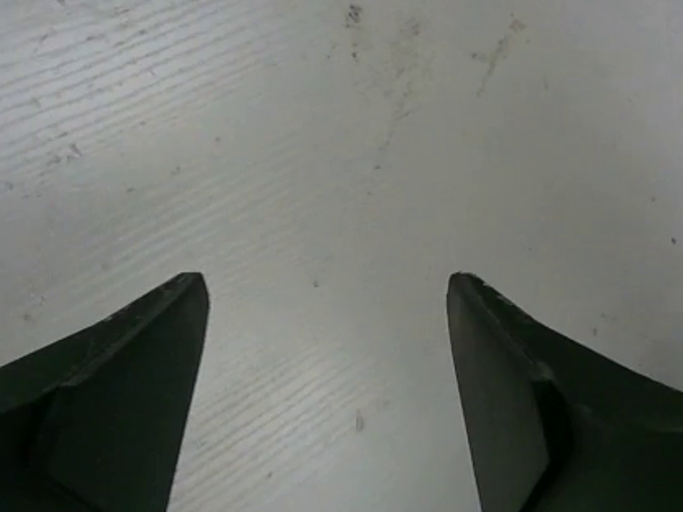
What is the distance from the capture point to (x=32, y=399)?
3.08 inches

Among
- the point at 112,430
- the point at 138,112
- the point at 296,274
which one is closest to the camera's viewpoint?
the point at 112,430

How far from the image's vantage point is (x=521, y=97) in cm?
32.2

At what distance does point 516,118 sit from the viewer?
319 mm

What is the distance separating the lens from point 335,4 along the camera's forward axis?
0.27 metres

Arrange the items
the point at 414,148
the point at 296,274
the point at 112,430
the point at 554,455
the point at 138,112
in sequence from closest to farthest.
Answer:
1. the point at 554,455
2. the point at 112,430
3. the point at 138,112
4. the point at 296,274
5. the point at 414,148

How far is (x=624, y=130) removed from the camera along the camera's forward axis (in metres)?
0.36

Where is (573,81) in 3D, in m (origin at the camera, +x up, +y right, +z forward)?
(0.095, 0.127, 0.342)

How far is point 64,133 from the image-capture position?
21.1 centimetres

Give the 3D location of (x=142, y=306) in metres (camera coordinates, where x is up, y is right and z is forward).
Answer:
(-0.009, -0.037, 0.120)

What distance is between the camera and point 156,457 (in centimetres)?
11.6

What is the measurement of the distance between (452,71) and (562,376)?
23.9 cm

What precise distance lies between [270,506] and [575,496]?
197 millimetres

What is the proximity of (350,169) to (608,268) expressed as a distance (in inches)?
6.76

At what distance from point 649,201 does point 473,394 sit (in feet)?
0.99

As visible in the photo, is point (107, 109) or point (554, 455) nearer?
point (554, 455)

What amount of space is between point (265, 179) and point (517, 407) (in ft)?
0.57

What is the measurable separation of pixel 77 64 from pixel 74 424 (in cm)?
16.6

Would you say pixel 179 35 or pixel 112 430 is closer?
pixel 112 430

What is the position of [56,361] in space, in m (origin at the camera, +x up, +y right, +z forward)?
(-0.015, -0.041, 0.094)

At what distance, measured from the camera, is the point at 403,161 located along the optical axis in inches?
11.12

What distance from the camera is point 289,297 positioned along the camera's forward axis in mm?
253
